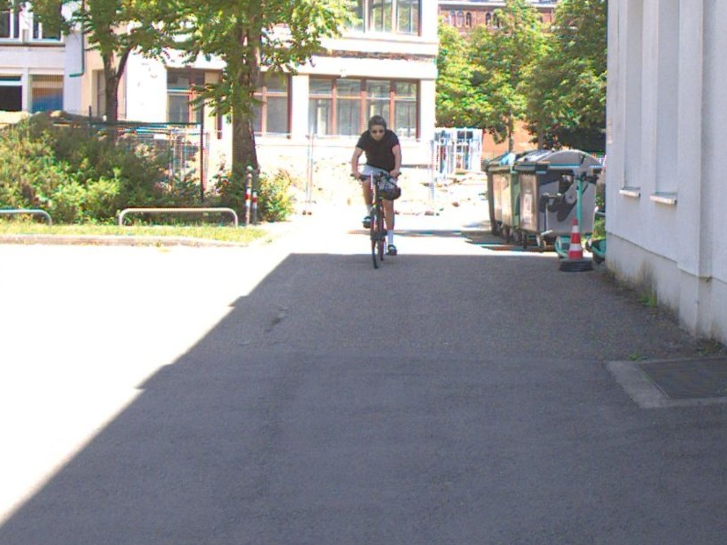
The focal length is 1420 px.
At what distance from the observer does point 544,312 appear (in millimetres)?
12991

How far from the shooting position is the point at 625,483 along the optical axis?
254 inches

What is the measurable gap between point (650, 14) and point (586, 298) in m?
2.78

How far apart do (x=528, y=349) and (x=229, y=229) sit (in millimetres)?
13304

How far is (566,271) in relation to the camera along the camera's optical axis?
56.7 feet

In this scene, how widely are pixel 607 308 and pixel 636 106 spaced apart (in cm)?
307

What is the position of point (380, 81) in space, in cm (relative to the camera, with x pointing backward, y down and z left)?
(-6011, -769, -69)

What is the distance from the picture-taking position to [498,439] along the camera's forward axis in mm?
7552

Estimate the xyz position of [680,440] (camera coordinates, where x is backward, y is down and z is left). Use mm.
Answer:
(-7279, 836, -1638)

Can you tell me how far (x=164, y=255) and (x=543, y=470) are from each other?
43.4ft

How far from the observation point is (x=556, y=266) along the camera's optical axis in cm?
1783

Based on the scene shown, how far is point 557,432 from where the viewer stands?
7.68 metres

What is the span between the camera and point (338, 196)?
149ft

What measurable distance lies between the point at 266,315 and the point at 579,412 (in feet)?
17.7

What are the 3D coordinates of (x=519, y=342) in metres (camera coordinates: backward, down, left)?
(-11.13, 0.53, -1.23)

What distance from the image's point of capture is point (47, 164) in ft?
89.9

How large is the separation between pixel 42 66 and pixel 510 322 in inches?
1994

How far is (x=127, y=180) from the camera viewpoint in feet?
90.2
